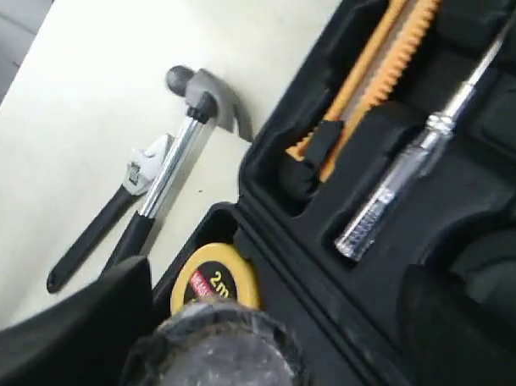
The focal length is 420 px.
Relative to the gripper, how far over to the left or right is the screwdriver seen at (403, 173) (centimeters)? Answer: right by 6 cm
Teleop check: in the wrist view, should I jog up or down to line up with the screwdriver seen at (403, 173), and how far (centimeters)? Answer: up by 2 cm
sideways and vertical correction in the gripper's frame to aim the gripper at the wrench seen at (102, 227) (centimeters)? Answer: left by 13 cm, down by 8 cm
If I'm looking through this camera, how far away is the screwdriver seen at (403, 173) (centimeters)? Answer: about 17 cm
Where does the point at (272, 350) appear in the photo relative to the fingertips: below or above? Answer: below
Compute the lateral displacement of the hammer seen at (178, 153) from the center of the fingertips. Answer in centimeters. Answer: left by 6 cm
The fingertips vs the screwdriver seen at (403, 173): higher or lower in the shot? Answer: lower
